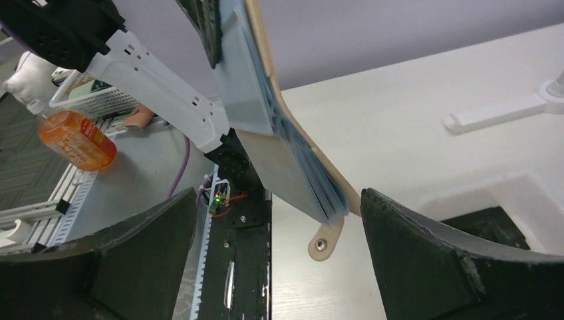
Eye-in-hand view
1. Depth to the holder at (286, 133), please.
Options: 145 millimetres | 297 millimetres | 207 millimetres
145 millimetres
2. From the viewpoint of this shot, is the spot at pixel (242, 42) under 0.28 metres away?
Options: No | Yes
Yes
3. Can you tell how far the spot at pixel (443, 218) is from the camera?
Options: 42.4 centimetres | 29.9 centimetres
42.4 centimetres
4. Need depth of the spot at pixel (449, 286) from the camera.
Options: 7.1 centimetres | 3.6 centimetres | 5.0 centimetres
7.1 centimetres
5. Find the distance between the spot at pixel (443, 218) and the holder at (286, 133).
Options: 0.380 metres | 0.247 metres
0.380 metres
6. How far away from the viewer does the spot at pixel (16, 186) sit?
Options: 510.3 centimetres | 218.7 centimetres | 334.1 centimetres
218.7 centimetres
